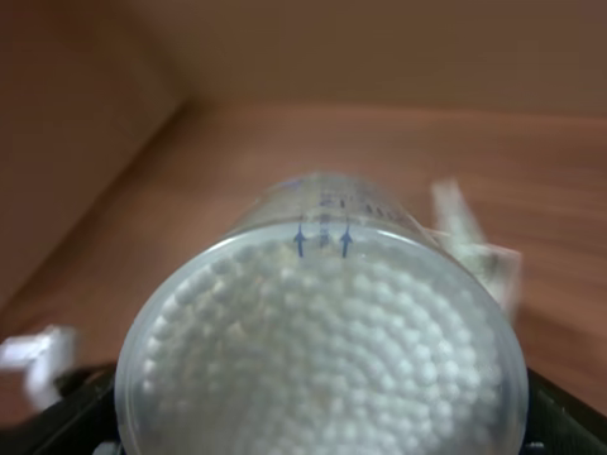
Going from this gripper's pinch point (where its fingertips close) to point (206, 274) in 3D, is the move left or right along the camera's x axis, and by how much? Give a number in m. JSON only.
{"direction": "left", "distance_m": 0.024}

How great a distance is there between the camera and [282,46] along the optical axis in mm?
745

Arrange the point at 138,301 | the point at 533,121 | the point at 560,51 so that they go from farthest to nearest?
the point at 138,301
the point at 533,121
the point at 560,51

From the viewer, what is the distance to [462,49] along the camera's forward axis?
1.893 ft

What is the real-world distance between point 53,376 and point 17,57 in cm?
66.6

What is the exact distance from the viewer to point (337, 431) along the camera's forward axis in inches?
3.34

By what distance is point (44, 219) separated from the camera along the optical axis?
87.4 cm

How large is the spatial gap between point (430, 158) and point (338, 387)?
0.599m

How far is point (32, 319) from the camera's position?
31.21 inches

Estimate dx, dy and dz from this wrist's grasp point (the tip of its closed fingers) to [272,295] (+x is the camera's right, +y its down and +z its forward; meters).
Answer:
(-0.012, -0.022, -0.015)

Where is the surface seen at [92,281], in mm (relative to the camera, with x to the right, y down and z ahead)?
(-390, 100, 791)

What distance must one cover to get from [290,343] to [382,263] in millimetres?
24

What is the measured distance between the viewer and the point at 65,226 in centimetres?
90.8

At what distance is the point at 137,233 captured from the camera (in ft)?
2.704

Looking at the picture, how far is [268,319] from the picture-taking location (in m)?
0.081

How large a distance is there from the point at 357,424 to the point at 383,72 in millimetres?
682

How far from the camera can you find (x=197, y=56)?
89.0 cm

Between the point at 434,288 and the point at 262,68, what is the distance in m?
0.821

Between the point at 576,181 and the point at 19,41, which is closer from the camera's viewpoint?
the point at 576,181

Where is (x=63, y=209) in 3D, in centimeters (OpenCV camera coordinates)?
(-50.5, -3.9, 90.1)

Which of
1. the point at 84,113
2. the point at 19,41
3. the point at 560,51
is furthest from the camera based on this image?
the point at 84,113

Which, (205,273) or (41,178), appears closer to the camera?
(205,273)

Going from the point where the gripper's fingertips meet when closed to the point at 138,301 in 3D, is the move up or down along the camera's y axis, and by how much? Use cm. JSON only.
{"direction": "down", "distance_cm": 9.0}

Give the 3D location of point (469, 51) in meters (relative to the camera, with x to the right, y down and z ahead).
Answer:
(0.241, -0.255, 0.573)

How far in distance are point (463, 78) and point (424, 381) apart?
2.083ft

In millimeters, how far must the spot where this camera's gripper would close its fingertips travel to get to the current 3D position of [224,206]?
691

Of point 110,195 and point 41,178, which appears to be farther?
point 110,195
